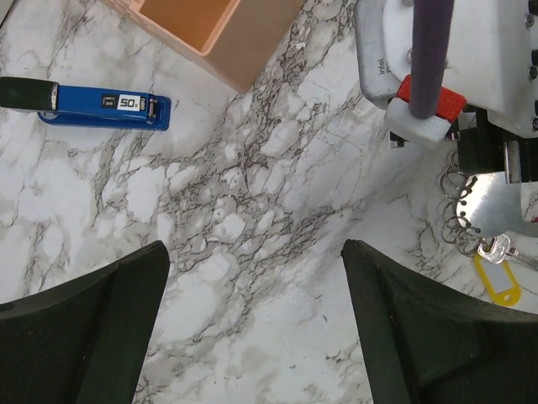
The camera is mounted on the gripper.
Is the blue stapler less than 4 inches away from the gripper tips or not?
[A] No
[B] Yes
[A]
Approach-axis distance from fingertips to the small yellow tag, please.
[A] 2.6 inches
[B] 1.4 inches
[B]
For alignment with the small yellow tag, is a left correction of the hand required?
[A] Yes
[B] No
[B]
